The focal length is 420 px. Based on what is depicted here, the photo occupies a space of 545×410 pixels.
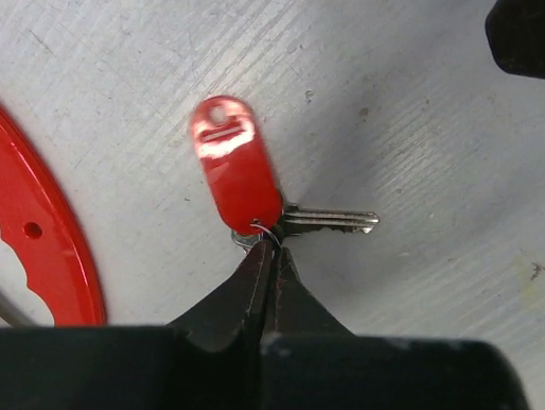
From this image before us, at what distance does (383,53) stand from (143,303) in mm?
132

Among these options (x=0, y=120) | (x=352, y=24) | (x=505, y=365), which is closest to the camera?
(x=505, y=365)

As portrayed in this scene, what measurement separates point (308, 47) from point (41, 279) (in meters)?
0.14

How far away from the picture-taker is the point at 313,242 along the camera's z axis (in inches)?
5.97

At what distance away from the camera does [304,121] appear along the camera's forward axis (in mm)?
136

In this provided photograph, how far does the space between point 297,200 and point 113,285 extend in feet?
0.28

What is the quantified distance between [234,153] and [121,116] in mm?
42

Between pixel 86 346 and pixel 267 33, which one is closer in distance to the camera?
pixel 86 346

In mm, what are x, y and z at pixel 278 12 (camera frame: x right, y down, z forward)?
(2, -58, 125)

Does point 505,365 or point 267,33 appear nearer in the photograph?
point 505,365

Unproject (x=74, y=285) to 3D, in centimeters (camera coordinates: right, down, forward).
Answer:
(-8.0, 3.2, 17.0)

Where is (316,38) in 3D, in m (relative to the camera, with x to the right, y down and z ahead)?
(0.013, -0.050, 0.126)

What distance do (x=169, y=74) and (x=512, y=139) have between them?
0.11 metres

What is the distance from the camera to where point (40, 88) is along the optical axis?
0.14m

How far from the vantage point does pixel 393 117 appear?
0.13 metres

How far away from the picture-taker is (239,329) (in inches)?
2.98

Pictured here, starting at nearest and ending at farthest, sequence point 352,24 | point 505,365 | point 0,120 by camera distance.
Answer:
point 505,365 < point 352,24 < point 0,120

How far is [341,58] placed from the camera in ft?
0.42

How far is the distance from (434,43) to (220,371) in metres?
0.11

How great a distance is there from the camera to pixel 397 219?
0.14 m

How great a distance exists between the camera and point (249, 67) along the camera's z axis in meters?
0.13

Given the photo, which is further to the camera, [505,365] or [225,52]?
[225,52]

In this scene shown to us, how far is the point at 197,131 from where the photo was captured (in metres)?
0.14
